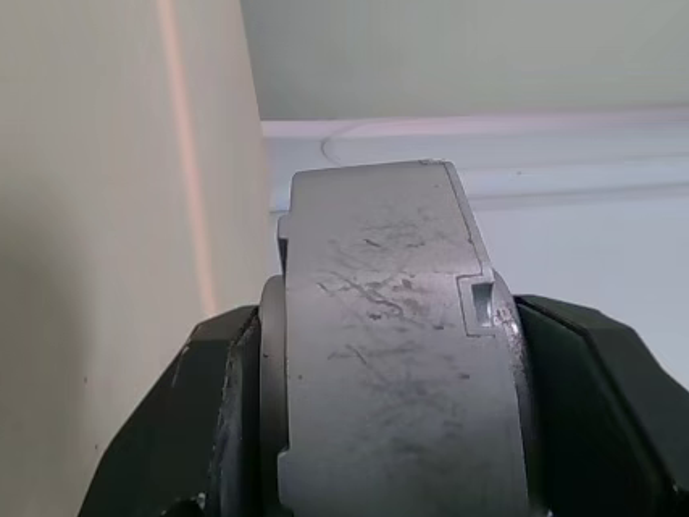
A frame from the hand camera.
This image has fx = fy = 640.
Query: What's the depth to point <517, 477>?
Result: 3.0 inches.
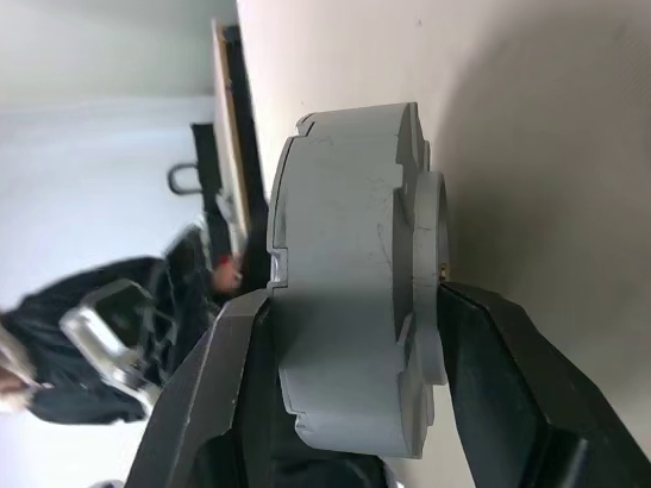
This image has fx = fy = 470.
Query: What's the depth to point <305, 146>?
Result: 3.8 inches.
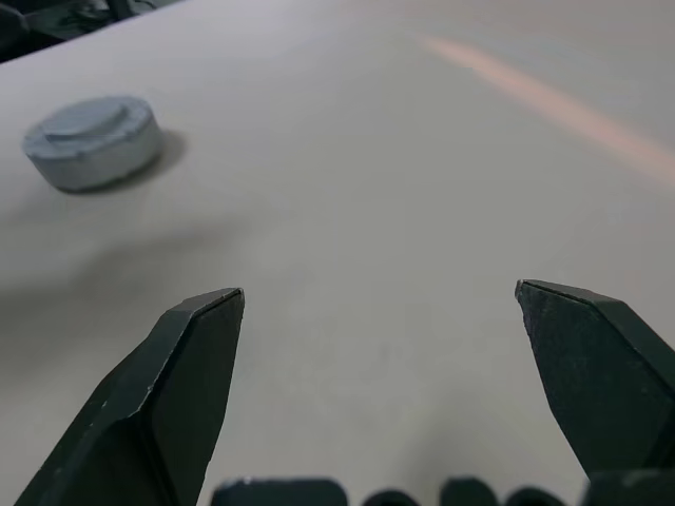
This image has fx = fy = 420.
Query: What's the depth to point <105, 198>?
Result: 11.8 inches.
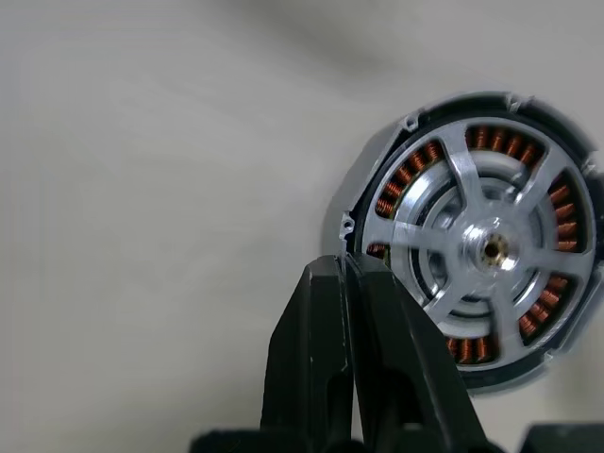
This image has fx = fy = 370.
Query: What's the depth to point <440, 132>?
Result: 4.3 inches.
